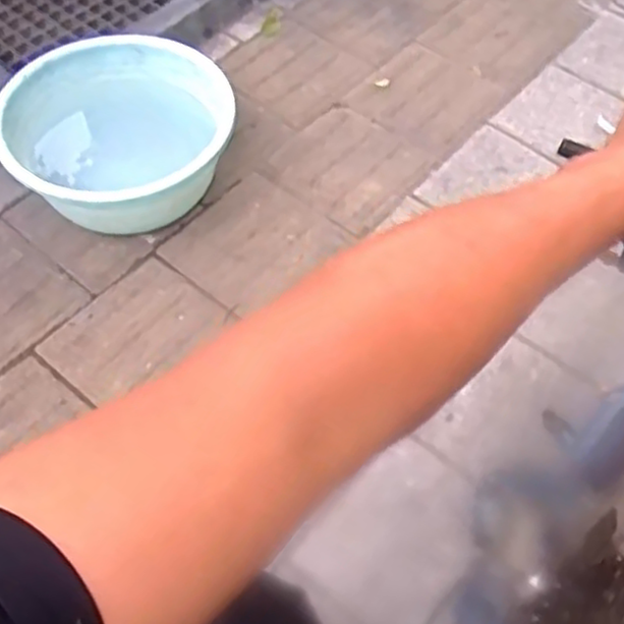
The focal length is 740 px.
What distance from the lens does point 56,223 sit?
3.877 ft

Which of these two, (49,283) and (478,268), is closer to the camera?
(478,268)

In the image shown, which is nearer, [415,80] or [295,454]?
[295,454]

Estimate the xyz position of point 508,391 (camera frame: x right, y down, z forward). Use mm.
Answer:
(293, 119, 1093)

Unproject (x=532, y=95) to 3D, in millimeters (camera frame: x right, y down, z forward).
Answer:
(437, -428, 1454)

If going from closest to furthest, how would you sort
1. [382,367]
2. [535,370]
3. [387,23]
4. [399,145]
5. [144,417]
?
[144,417] → [382,367] → [535,370] → [399,145] → [387,23]

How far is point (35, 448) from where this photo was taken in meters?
0.26

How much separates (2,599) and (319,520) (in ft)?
2.39

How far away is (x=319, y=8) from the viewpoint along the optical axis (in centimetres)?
154.2

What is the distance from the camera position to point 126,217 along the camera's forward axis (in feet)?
3.82

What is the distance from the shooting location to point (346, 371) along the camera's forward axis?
290mm

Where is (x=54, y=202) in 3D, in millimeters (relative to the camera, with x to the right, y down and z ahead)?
(-392, -167, 1131)

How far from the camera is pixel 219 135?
1145 millimetres

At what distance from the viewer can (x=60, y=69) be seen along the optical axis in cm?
123.0

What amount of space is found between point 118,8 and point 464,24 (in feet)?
2.47

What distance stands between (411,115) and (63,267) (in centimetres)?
69.2

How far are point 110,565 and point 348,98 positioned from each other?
1.30m

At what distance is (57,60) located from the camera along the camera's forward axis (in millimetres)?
1227

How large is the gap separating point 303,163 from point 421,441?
568 mm

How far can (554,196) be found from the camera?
0.35 m

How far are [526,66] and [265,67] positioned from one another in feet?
1.74

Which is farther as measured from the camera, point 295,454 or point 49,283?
point 49,283

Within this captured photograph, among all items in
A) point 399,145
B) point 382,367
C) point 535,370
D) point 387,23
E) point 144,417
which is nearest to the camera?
point 144,417
